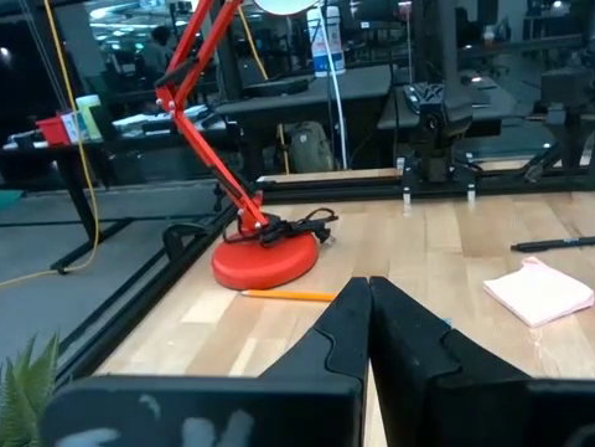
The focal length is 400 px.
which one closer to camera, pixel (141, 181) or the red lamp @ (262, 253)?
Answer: The red lamp @ (262, 253).
